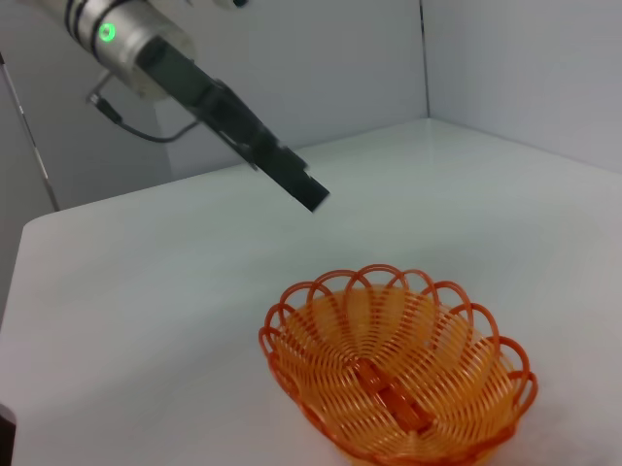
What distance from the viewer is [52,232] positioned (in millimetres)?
700

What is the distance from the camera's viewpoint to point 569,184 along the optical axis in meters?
0.58

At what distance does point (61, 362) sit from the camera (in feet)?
1.42

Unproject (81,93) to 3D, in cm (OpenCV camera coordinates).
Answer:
(-40.4, -24.1, 101.6)

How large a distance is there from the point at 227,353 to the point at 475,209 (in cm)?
28.6

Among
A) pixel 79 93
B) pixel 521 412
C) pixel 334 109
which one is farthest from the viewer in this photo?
pixel 79 93

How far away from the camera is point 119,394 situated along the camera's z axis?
387mm

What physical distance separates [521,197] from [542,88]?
0.532ft

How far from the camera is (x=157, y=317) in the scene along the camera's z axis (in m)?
0.47

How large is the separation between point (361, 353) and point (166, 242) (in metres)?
0.32

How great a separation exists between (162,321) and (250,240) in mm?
146

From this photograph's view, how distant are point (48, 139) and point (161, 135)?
0.35m

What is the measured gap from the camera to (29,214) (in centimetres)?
111.5

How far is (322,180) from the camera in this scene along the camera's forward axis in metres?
0.72

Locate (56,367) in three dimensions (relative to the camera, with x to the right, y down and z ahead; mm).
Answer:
(-188, 96, 429)

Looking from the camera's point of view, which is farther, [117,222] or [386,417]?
[117,222]

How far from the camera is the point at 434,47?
0.84 m

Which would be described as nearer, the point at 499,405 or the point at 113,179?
the point at 499,405

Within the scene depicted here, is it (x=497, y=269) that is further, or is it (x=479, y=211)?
(x=479, y=211)

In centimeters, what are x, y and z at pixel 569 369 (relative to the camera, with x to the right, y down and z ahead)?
(14.3, 7.7, 33.7)

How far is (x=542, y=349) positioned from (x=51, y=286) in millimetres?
434

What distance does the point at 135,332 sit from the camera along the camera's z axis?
45.4 centimetres

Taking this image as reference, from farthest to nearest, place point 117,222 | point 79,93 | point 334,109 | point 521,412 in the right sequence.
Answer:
1. point 79,93
2. point 334,109
3. point 117,222
4. point 521,412
